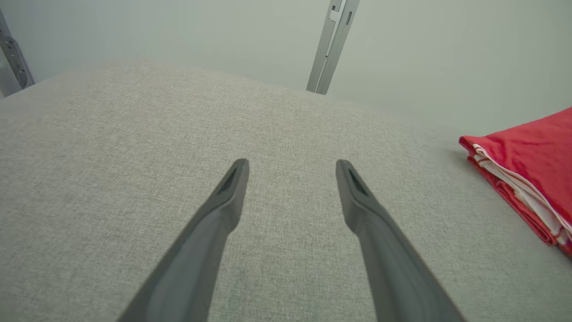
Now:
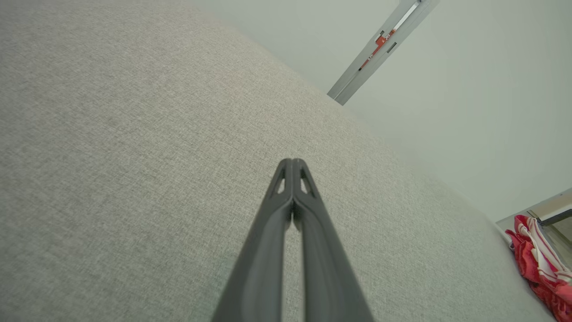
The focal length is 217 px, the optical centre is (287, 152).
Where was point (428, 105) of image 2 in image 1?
[409, 58]
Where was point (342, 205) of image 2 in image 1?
[330, 194]
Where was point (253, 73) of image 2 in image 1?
[208, 98]
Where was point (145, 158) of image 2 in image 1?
[105, 221]
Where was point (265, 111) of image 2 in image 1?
[226, 130]
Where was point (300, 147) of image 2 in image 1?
[271, 151]
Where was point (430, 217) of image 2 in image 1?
[441, 169]
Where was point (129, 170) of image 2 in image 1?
[91, 238]
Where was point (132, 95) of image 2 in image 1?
[84, 165]
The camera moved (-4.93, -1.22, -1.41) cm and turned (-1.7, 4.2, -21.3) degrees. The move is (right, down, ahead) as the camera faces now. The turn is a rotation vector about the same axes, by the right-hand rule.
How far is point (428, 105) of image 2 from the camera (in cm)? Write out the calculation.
In image 1: (409, 58)
Lens distortion: small
With the camera's turn undone = (409, 58) rotated by (1.7, -4.2, 21.3) degrees = (416, 101)
Parallax in x = 416 - 428 = -12 px
Pixels from centre = 416 - 287 = 129 px
Depth = (focal length * move right - pixels from centre * move ahead) / parallax = (217 * (-4.93) - 129 * (-1.41)) / (-12) = (-1069.81 - (-181.89)) / (-12) = -887.92 / (-12) = 74.0 cm
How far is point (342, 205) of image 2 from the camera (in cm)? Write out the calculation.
In image 1: (330, 194)
Lens distortion: small
With the camera's turn undone = (330, 194) rotated by (1.7, -4.2, 21.3) degrees = (297, 197)
Parallax in x = 297 - 342 = -45 px
Pixels from centre = 297 - 287 = 10 px
Depth = (focal length * move right - pixels from centre * move ahead) / parallax = (217 * (-4.93) - 10 * (-1.41)) / (-45) = (-1069.81 - (-14.1)) / (-45) = -1055.71 / (-45) = 23.5 cm
